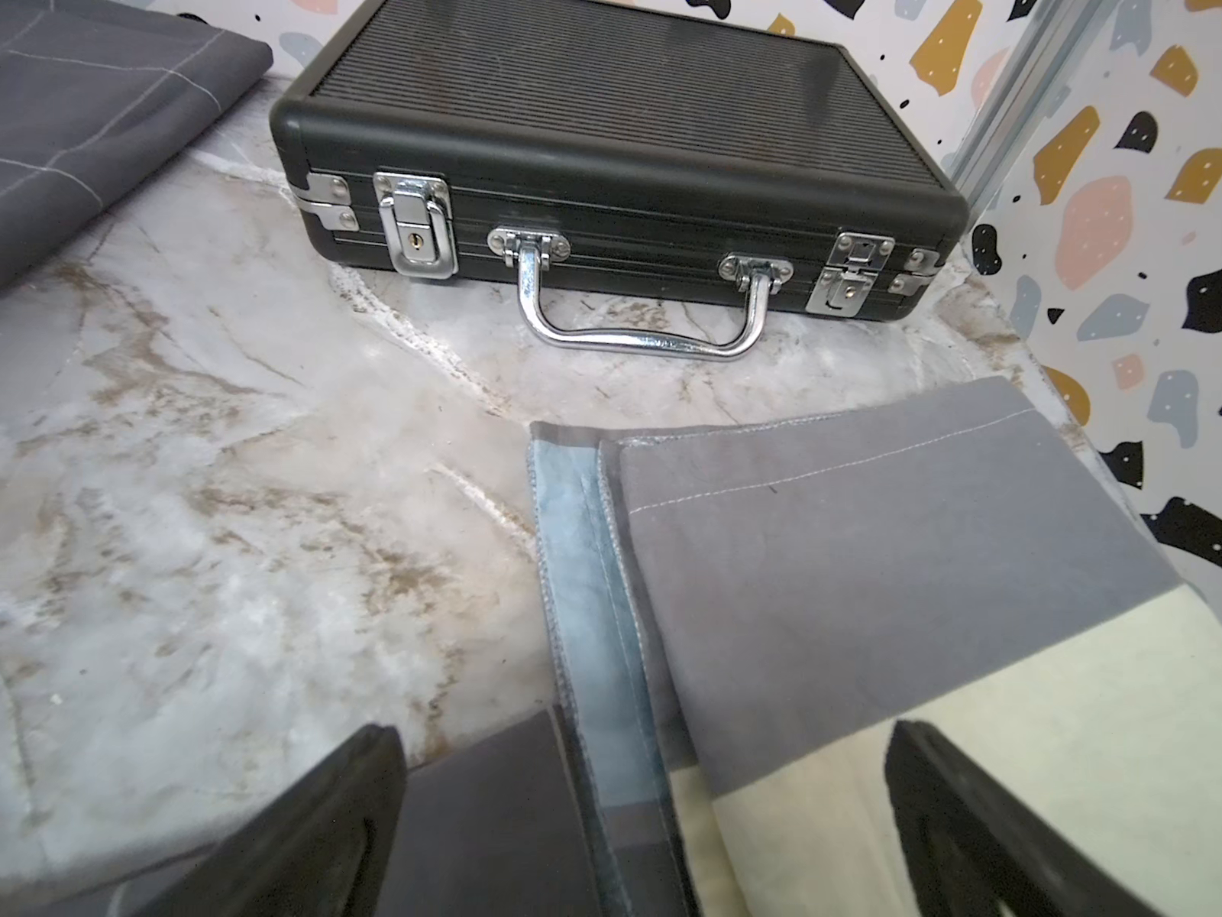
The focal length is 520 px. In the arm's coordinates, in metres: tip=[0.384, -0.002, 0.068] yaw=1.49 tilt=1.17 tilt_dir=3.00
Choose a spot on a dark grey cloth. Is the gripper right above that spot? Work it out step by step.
Dark grey cloth: pixel (71, 90)
Where the gripper would land: (628, 793)
Offset right in the picture ~ -0.288 m
Offset up in the picture ~ 0.267 m
Picture right, in the arm's axes = (cos(yaw), sin(yaw)) = (cos(1.49), sin(1.49)) = (0.081, 0.997)
Picture up, in the arm's axes = (-sin(yaw), cos(yaw)) = (-0.997, 0.081)
Move = offset right * picture right + offset up * picture up = -0.288 * (0.081, 0.997) + 0.267 * (-0.997, 0.081) = (-0.290, -0.266) m
Goal = tip + move = (0.384, -0.002) + (-0.290, -0.266) = (0.094, -0.268) m
Length of the move = sqrt((-0.290)**2 + (-0.266)**2) = 0.394 m
Lined up (within 0.02 m)? 0.394 >= 0.02, so no
